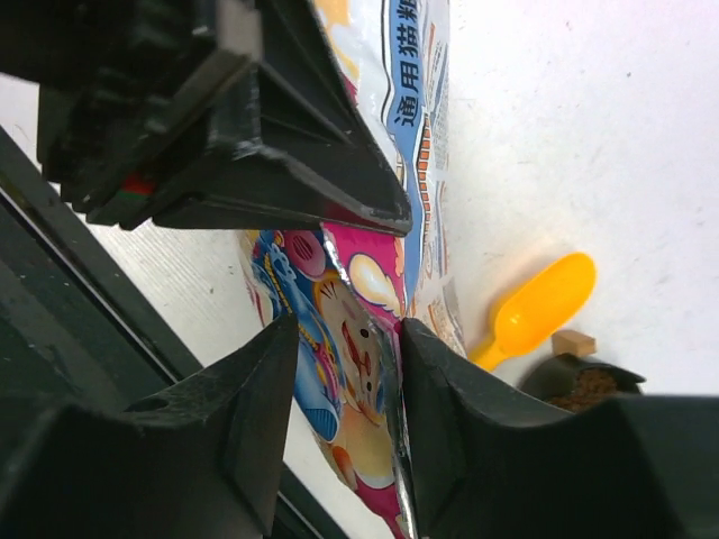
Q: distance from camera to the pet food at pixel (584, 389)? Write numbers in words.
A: forty-six centimetres
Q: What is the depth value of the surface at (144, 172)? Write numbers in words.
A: ten centimetres
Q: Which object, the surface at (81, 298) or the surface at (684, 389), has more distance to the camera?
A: the surface at (684, 389)
